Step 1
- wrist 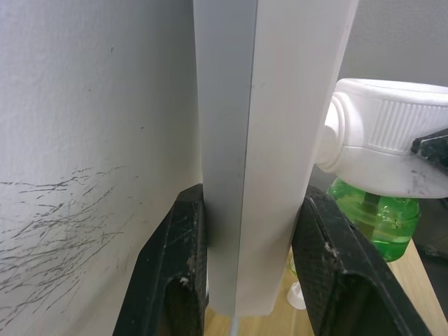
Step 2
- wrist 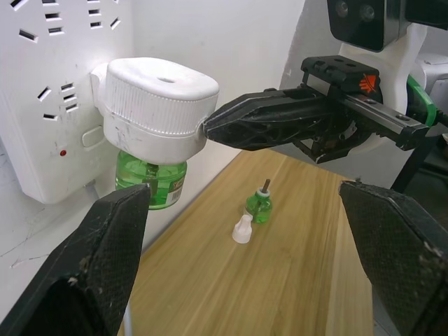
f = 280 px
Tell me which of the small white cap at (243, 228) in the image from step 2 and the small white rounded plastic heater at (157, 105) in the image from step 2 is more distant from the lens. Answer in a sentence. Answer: The small white cap sits farther back.
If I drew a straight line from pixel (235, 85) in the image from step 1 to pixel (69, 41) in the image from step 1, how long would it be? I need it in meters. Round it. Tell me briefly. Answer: approx 0.05 metres
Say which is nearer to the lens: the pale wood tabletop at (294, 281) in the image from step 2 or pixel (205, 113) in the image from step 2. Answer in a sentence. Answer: Pixel (205, 113) in the image from step 2 is nearer.
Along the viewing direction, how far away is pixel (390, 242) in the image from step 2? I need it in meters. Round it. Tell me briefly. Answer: Somewhere near 0.07 metres.
